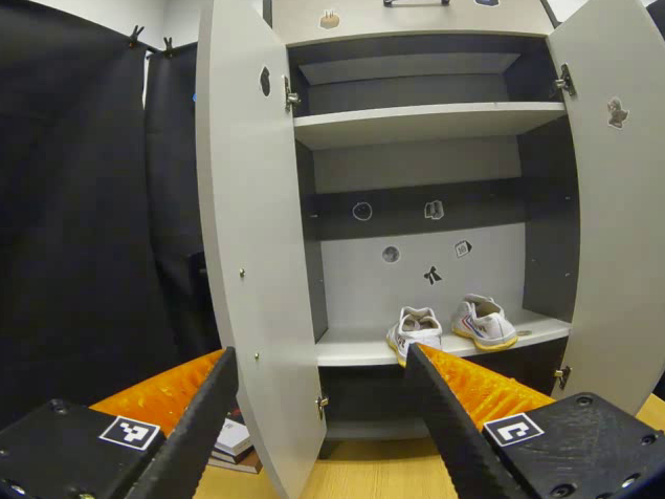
Query: Which is nearer to the camera, would you say: the point at (234, 240) or the point at (337, 230)? Use a full sentence.
Result: Measured from the camera, the closer of the point at (234, 240) and the point at (337, 230) is the point at (234, 240).
Query: Which is nearer to the camera, would you say: the point at (580, 108) or the point at (69, 290)? Use a full sentence.
Result: Measured from the camera, the closer of the point at (580, 108) and the point at (69, 290) is the point at (580, 108).
Query: Which is nearer to the camera, would you say: the point at (286, 34) or the point at (515, 415)? Use a full sentence.
Result: Measured from the camera, the closer of the point at (286, 34) and the point at (515, 415) is the point at (515, 415).
Query: From where this photo was taken, how far away is the point at (297, 34)? Use a full sentence.
Result: In this image, the depth of the point at (297, 34) is roughly 43.8 centimeters.
